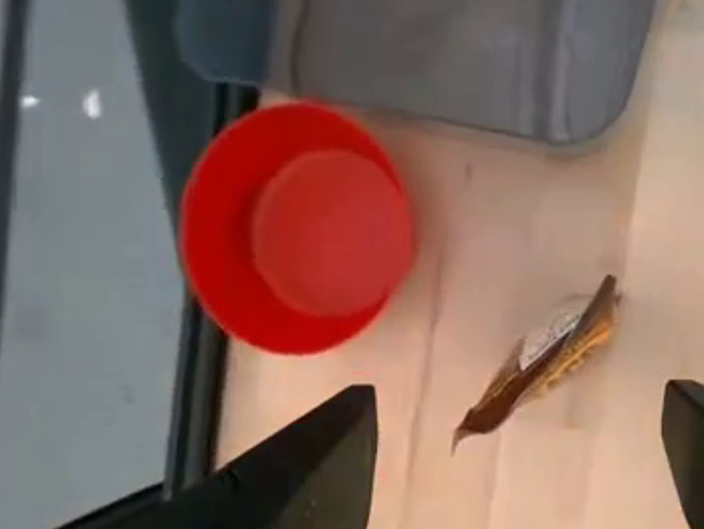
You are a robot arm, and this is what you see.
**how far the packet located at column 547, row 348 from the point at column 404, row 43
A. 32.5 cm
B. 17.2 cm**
B.

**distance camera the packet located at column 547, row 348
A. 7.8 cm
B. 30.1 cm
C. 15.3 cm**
B.

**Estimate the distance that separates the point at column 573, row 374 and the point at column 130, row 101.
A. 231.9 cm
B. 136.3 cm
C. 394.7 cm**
B.

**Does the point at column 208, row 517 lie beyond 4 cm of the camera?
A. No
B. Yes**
B.

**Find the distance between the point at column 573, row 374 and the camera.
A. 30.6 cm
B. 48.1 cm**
A.

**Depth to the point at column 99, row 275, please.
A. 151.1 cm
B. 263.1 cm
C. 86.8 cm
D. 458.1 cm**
A.

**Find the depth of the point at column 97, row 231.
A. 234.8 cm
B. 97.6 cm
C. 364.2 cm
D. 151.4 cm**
D.

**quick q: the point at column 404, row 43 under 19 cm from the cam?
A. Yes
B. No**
B.

